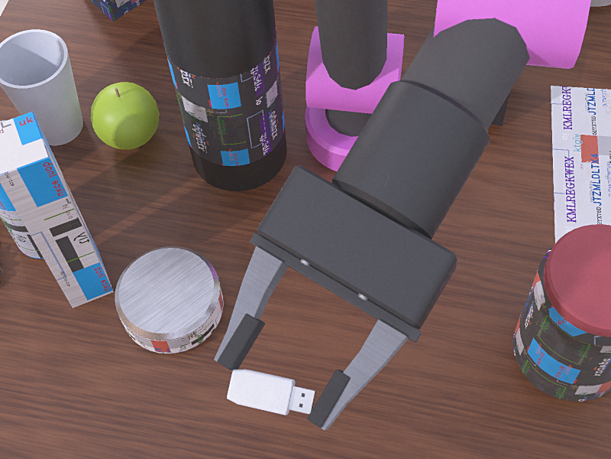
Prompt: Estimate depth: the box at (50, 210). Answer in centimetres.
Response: 65.2

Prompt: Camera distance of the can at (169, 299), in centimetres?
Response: 73.1

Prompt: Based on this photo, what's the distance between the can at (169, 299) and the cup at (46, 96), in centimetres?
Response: 21.3

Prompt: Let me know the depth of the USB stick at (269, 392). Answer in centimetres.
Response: 46.6

